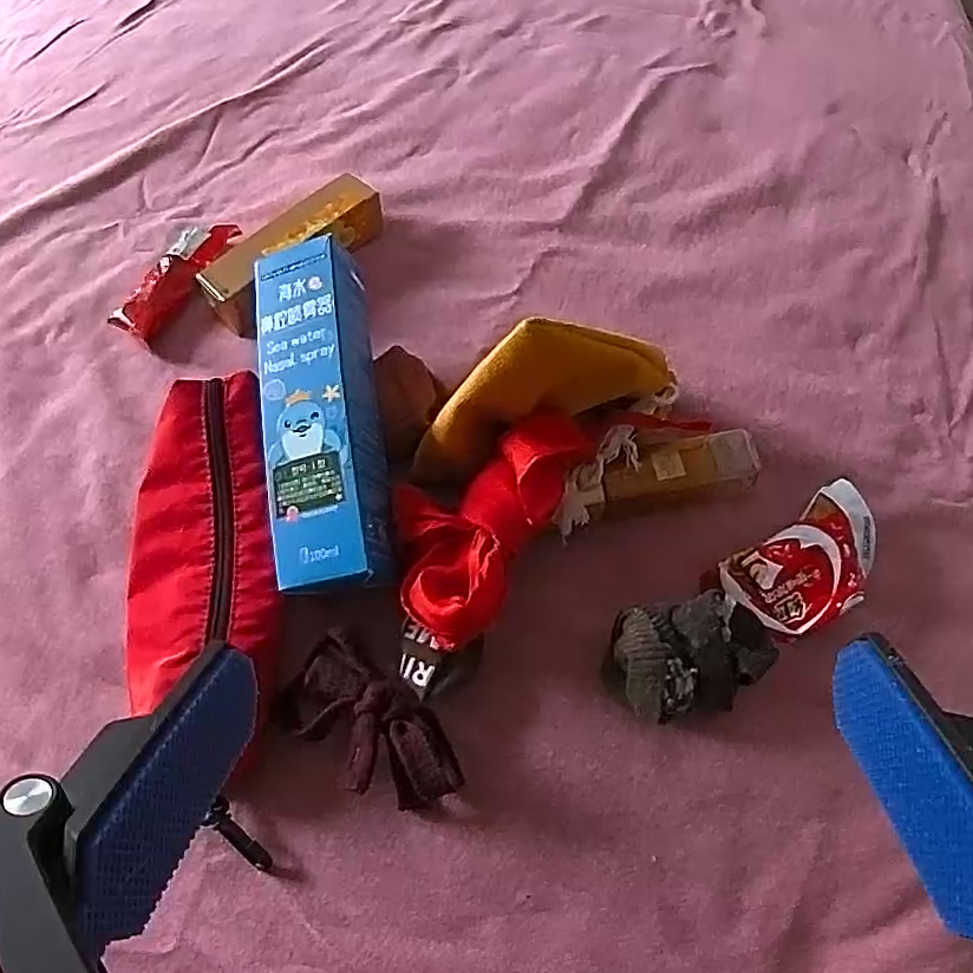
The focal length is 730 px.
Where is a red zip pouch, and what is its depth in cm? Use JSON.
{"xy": [195, 533], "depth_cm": 32.4}
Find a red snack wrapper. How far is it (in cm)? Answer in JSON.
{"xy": [158, 291], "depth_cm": 41.3}
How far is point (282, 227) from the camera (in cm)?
42.3
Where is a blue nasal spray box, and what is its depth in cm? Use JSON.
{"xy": [318, 413], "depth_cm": 31.7}
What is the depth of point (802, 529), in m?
0.344
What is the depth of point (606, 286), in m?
0.451
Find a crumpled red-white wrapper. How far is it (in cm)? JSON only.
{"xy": [796, 573], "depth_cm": 33.6}
